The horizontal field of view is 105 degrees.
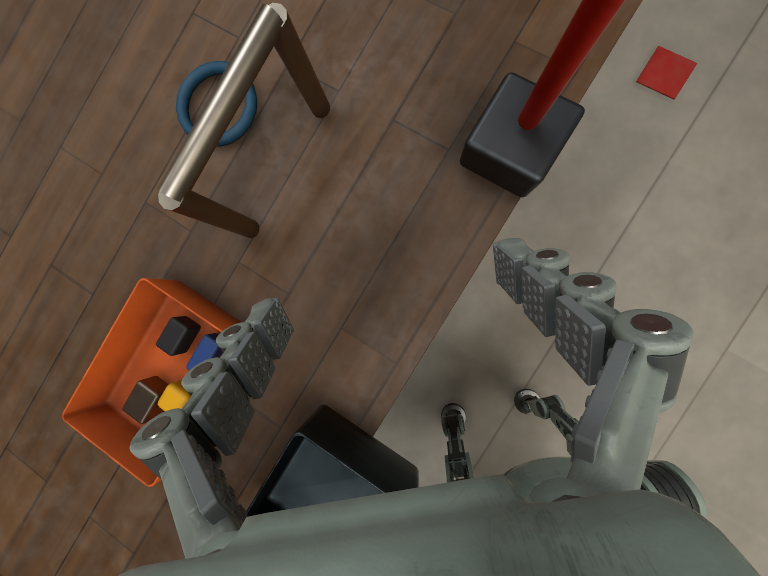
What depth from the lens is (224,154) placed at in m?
0.438

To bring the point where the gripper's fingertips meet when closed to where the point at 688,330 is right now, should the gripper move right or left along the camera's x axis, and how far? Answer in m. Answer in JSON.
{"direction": "right", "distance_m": 0.069}

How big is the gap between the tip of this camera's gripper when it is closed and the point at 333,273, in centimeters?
27.5

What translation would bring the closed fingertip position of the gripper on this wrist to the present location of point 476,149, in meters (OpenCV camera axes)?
(0.105, -0.162, 0.191)

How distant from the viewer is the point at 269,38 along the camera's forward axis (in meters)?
0.280

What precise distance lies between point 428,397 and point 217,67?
1125 millimetres

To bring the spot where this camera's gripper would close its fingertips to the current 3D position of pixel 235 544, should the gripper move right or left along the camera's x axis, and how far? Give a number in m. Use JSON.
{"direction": "left", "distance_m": 0.024}

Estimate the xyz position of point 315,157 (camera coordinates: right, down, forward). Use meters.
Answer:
(-0.098, -0.187, 0.422)

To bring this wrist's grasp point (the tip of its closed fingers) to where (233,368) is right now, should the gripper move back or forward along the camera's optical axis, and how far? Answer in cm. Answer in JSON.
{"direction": "back", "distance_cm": 3.6}

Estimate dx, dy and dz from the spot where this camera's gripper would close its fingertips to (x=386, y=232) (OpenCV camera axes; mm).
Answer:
(2, -79, 257)

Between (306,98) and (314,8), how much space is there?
16.7 cm

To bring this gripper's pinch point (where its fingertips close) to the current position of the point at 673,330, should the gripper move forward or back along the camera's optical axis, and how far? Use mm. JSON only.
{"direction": "back", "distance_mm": 80}

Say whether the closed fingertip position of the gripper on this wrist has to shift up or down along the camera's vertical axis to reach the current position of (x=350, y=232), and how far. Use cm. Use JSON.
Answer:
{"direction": "up", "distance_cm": 8.0}

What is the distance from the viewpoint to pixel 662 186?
1.084m

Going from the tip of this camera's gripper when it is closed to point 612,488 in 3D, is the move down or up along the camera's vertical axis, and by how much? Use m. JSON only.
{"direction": "down", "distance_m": 0.034}

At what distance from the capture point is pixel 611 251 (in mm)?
1097

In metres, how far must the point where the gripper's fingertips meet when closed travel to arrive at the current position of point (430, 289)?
0.256

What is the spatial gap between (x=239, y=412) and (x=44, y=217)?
2.070 ft

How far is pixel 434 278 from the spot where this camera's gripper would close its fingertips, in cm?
25.7

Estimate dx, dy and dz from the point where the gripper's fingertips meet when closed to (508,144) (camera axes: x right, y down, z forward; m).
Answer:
(0.139, -0.164, 0.184)
